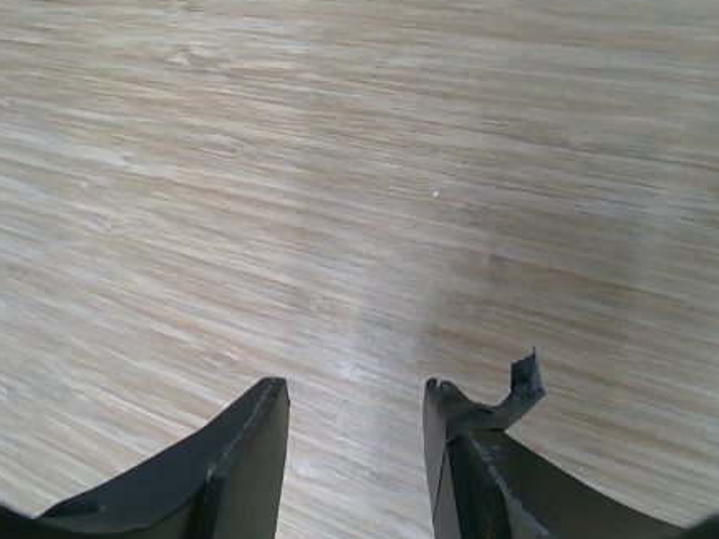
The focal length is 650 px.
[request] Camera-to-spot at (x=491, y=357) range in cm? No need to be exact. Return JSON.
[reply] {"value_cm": 17}
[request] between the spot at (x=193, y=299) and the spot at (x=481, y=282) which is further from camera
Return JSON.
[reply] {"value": "spot at (x=193, y=299)"}
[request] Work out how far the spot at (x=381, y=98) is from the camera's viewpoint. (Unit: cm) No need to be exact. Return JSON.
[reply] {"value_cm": 18}
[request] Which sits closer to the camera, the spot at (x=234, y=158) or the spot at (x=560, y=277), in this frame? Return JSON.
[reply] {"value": "spot at (x=560, y=277)"}
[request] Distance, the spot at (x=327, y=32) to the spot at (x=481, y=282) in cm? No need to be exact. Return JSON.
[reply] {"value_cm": 8}
